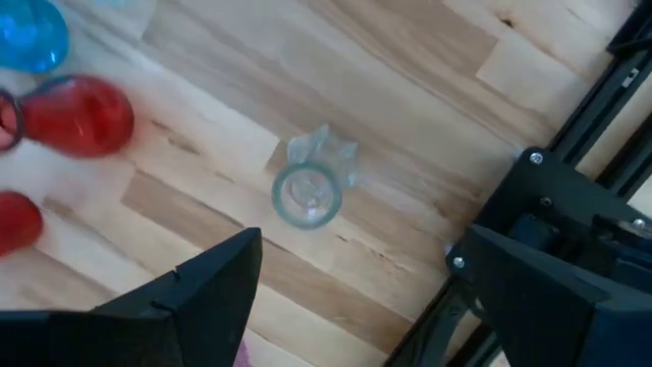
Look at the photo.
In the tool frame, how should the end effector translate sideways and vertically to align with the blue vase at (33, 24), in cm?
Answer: left: 23.9 cm, up: 8.1 cm
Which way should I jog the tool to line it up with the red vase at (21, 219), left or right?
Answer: left
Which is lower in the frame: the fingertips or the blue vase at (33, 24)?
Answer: the fingertips
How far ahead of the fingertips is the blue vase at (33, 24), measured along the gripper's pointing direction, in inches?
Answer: 7.1 in
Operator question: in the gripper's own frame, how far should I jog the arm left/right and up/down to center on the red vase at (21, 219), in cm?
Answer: left: 29.4 cm, down: 8.0 cm
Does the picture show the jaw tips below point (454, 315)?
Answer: no
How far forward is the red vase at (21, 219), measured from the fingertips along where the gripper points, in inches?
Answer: 6.7 in
